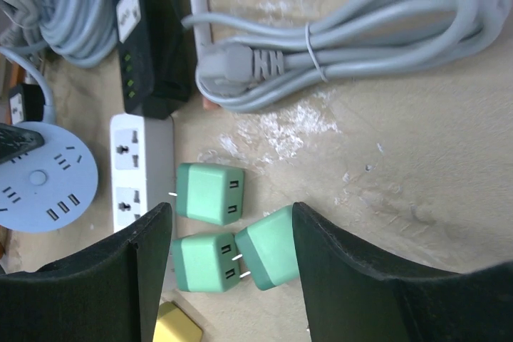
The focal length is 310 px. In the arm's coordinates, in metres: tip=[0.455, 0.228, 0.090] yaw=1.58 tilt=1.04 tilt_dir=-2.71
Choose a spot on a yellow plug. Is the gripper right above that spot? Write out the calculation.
Yellow plug: pixel (177, 329)
Spot straight below the gripper: (294, 199)
Gap right in the image ~ -0.098 m
Gap up in the image ~ -0.110 m
Image right, in the arm's axes = (cos(yaw), sin(yaw)) = (cos(1.58), sin(1.58)) = (-0.009, 1.000)
Image up, in the arm's axes = (-sin(yaw), cos(yaw)) = (-1.000, -0.009)
Move = gap right * image right + gap up * image up = -0.098 * (-0.009, 1.000) + (-0.110) * (-1.000, -0.009) = (0.111, -0.097) m
Target = tip + move = (0.455, 0.228) + (0.111, -0.097) = (0.566, 0.131) m
Length of the move = sqrt(0.111**2 + (-0.097)**2) = 0.147 m
Lined up (within 0.02 m)? 0.147 >= 0.02, so no
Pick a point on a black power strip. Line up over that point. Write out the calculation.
Black power strip: pixel (152, 57)
Spot straight below the gripper: (294, 199)
Gap right in the image ~ -0.078 m
Gap up in the image ~ 0.097 m
Image right, in the arm's axes = (cos(yaw), sin(yaw)) = (cos(1.58), sin(1.58)) = (-0.009, 1.000)
Image up, in the arm's axes = (-sin(yaw), cos(yaw)) = (-1.000, -0.009)
Move = gap right * image right + gap up * image up = -0.078 * (-0.009, 1.000) + 0.097 * (-1.000, -0.009) = (-0.096, -0.079) m
Target = tip + move = (0.455, 0.228) + (-0.096, -0.079) = (0.359, 0.149) m
Length of the move = sqrt((-0.096)**2 + (-0.079)**2) = 0.124 m
Lined up already (within 0.02 m)? 0.124 >= 0.02, so no
